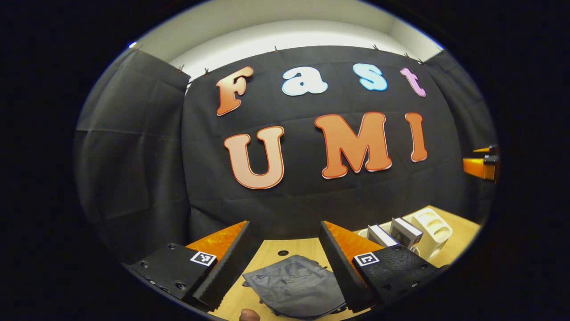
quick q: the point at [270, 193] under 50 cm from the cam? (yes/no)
No.

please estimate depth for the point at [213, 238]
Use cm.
9.7

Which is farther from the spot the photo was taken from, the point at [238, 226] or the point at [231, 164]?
point at [231, 164]

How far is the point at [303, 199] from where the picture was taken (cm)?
67.8

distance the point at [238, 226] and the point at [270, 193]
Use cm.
57.9

